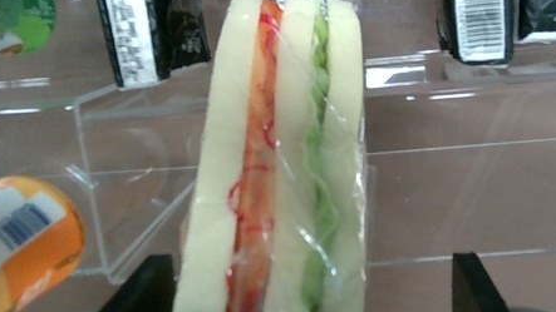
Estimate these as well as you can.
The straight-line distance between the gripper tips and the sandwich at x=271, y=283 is 3.4 centimetres.
